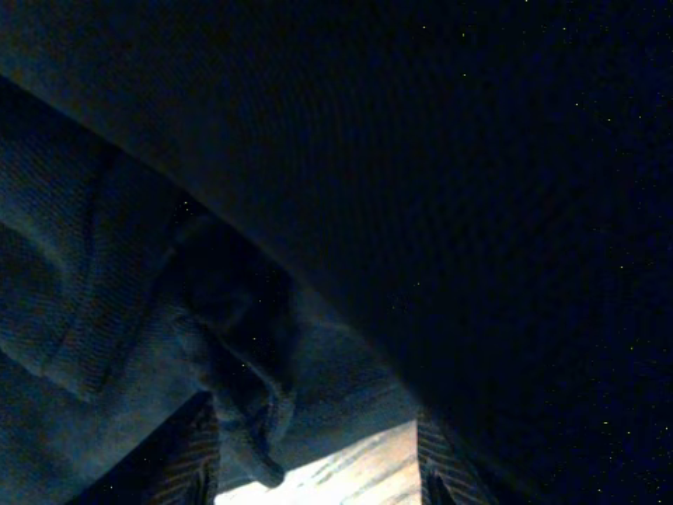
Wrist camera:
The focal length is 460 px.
Q1. Pixel (25,432) vs pixel (51,359): is the first one farther from the camera?
(a) Yes
(b) No
A1. a

Q2. Estimate the distance between the camera and pixel (87,211).
(a) 28.9 cm
(b) 15.4 cm
(c) 54.1 cm
(d) 8.2 cm
A2. d

Q3. Where along the depth axis is pixel (129,234), counting from the camera?
(a) 8.8 cm
(b) 5.2 cm
(c) 3.1 cm
(d) 1.8 cm
A3. a

Q4. What's the depth to pixel (152,387)?
(a) 10.7 cm
(b) 22.6 cm
(c) 48.0 cm
(d) 101.7 cm
A4. a

Q5. I want to know how far pixel (269,296) is from the camera.
(a) 4.8 cm
(b) 2.2 cm
(c) 10.4 cm
(d) 22.8 cm
A5. c

Q6. From where this photo was taken, how far away is pixel (269,351)?
(a) 18.6 cm
(b) 6.1 cm
(c) 10.6 cm
A6. c

